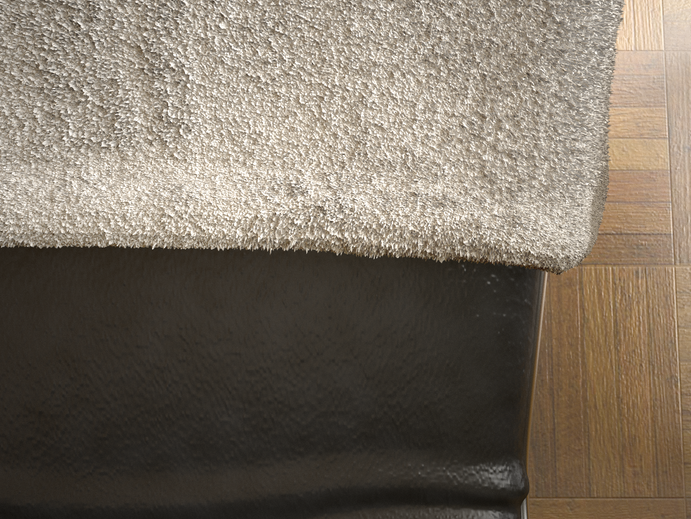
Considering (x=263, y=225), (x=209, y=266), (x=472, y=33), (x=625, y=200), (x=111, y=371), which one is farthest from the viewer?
(x=625, y=200)

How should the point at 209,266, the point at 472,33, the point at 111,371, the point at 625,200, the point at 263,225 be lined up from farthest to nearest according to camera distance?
the point at 625,200
the point at 111,371
the point at 209,266
the point at 263,225
the point at 472,33

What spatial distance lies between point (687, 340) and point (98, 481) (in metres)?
0.64

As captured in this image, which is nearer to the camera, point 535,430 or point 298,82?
point 298,82

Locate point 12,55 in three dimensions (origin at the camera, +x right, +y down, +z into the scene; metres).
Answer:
(-0.16, -0.10, 0.28)

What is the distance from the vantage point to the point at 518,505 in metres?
0.42

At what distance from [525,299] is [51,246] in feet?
0.85

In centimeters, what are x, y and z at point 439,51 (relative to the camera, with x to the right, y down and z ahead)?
(4, -10, 28)

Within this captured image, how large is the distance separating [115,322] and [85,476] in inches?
4.3

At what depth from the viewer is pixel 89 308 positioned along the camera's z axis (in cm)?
36

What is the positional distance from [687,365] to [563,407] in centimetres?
15

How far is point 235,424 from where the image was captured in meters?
0.38

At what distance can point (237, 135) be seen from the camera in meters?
0.30

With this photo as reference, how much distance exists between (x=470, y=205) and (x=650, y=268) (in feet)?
1.70

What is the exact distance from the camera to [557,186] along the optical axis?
0.31 m

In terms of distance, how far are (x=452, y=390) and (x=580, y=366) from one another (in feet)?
1.35

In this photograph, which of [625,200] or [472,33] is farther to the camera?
[625,200]

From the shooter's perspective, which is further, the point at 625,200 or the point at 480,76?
the point at 625,200

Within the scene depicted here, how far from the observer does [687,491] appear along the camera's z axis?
2.39ft

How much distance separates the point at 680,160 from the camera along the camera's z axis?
0.73 m

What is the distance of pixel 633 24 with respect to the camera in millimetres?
727

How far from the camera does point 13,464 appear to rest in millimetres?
397

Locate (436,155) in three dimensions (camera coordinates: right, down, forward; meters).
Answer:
(0.04, -0.05, 0.30)
